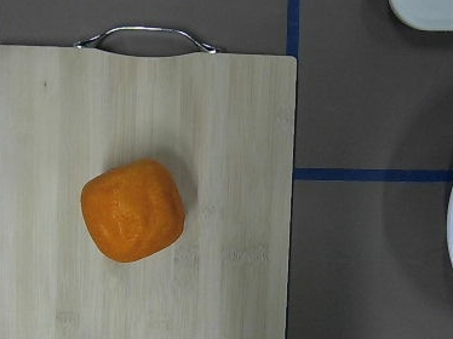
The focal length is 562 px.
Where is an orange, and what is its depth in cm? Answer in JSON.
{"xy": [132, 211], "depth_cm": 38.8}
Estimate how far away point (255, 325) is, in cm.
47.0
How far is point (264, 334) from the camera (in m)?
0.471
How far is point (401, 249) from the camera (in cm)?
47.7
